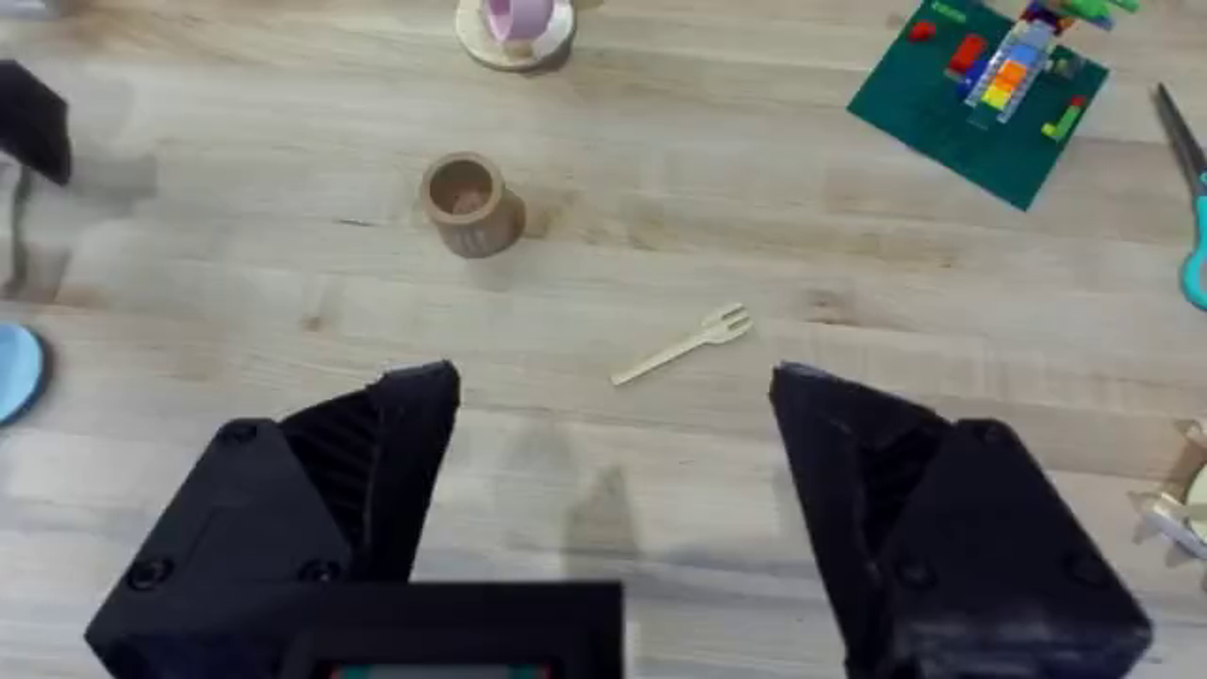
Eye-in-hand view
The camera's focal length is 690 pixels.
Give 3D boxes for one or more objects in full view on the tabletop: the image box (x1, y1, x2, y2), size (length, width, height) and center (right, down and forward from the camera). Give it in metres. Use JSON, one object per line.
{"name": "brown wooden cup", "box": [421, 153, 524, 258], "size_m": [0.065, 0.061, 0.057], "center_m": [-0.094, -0.094, 0.505]}

